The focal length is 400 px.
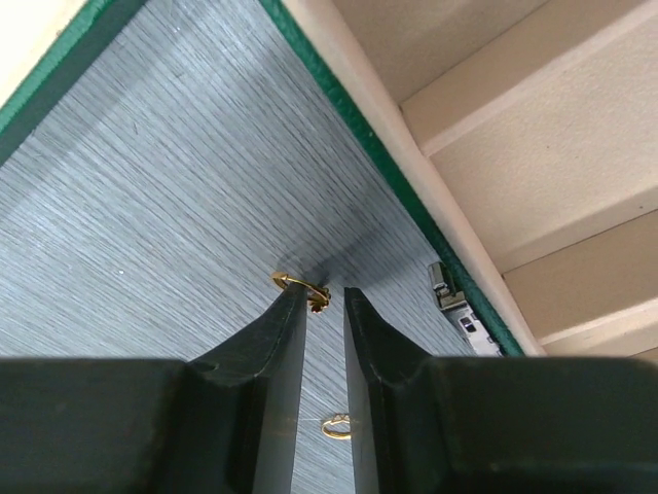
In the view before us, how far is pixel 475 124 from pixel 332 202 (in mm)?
60

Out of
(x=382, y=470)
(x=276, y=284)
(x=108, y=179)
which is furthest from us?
(x=276, y=284)

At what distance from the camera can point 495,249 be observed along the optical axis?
13.6cm

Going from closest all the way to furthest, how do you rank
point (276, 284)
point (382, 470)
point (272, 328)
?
1. point (382, 470)
2. point (272, 328)
3. point (276, 284)

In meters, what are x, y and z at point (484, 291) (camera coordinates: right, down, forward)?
(0.027, 0.008, 0.071)

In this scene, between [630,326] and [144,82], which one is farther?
[630,326]

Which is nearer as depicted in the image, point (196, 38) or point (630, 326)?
point (196, 38)

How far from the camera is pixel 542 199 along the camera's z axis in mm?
125

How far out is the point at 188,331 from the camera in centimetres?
16.9

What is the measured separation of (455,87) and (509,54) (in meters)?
0.01

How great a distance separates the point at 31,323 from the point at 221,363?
0.456 feet

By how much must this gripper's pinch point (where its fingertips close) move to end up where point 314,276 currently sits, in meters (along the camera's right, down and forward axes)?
(-0.003, -0.007, 0.001)

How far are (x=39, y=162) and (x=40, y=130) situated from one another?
0.037 feet

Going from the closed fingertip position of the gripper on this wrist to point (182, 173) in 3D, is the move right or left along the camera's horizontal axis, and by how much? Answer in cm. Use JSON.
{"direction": "left", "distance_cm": 4.4}

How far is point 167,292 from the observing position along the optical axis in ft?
0.51

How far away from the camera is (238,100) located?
11.2 centimetres

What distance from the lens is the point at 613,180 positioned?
0.397 ft

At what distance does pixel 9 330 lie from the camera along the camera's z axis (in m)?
0.17

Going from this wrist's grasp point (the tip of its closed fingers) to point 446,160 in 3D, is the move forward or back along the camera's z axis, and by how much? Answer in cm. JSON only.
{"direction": "back", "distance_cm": 3.1}

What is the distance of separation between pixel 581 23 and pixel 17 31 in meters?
0.13

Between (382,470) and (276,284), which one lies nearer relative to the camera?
(382,470)

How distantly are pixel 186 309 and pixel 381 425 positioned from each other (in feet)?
0.41

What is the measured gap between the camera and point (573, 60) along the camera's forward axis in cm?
7.2

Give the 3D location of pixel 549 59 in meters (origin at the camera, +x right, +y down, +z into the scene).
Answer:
(0.041, -0.035, 0.074)

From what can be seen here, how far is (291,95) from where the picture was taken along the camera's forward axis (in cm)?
11.1

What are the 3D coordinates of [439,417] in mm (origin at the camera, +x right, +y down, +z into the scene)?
(10, 15, 35)

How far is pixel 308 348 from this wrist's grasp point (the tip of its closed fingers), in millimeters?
37
